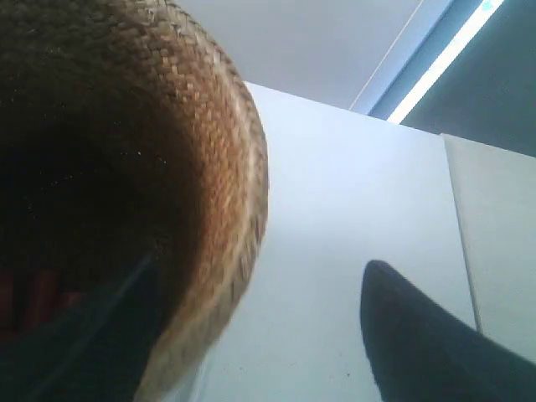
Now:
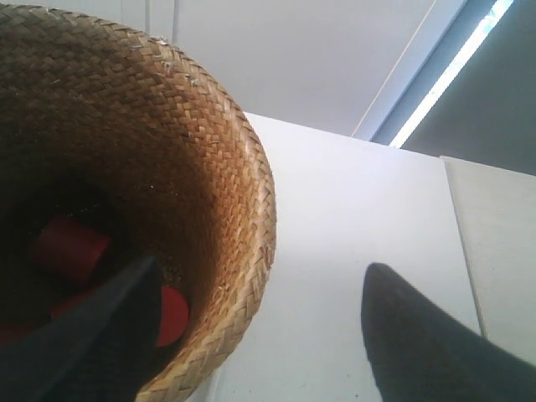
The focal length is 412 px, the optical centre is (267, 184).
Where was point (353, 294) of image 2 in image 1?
[346, 272]
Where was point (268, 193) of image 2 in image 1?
[259, 156]
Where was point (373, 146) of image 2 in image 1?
[372, 121]
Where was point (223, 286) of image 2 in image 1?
[210, 260]
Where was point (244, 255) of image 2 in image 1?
[233, 227]
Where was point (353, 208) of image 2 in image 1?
[350, 184]
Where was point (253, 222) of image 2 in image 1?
[243, 190]
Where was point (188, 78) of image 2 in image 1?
[174, 27]
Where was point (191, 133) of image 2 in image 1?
[178, 92]
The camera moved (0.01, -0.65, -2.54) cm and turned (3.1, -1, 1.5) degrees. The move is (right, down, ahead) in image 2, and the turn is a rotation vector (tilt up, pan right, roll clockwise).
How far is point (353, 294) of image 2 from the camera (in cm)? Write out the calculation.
Match in image 1: (346, 272)
Lens distortion: small
With the camera's turn undone = (346, 272) rotated by (-3.1, 1, -1.5) degrees = (357, 294)
Parallax in x = 357 - 353 = 4 px, too small to triangulate
Depth ~ 48.5 cm
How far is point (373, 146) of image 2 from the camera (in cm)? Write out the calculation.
Match in image 1: (372, 121)
Lens distortion: small
With the camera's turn undone = (372, 121) rotated by (-3.1, 1, -1.5) degrees = (378, 141)
Parallax in x = 378 - 373 = 5 px, too small to triangulate
Depth ~ 65.1 cm
